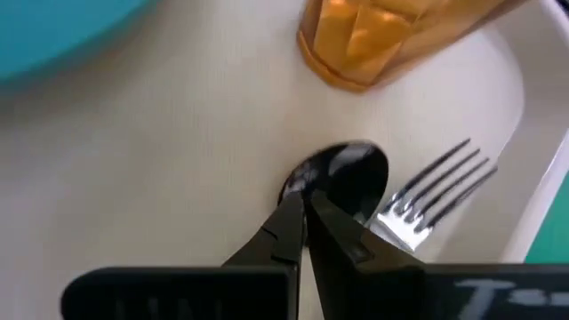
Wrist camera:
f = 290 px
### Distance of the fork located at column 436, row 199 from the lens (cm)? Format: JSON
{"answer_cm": 14.7}

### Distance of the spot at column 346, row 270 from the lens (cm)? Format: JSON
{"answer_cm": 6.1}

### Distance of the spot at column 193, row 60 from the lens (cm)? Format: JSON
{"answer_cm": 13.5}

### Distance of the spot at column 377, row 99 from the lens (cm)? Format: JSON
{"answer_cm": 15.3}

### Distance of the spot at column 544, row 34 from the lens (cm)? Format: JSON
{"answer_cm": 17.2}

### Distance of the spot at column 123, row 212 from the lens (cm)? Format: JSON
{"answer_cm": 11.6}

